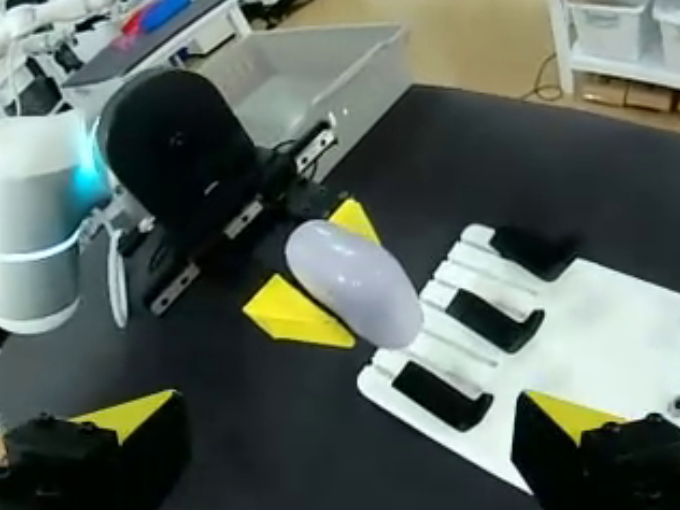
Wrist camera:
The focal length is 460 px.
lens-to-case seen at <353, 282> distance (m): 0.146
the surface at <472, 229> camera range (m): 0.349
viewer distance to the surface at <601, 433> (m): 0.072
the surface at <175, 291> distance to camera (m): 0.222
the surface at <330, 143> or the surface at <558, 16> farther away: surface at <558, 16>
